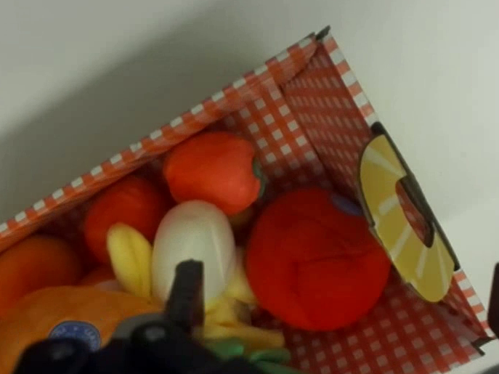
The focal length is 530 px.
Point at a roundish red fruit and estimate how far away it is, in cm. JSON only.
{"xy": [316, 260], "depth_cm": 27.9}
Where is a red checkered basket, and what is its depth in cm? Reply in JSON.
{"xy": [342, 109], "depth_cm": 24.9}
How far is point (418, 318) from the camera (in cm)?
29.8
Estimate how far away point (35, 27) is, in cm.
31.2
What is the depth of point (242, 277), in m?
0.305
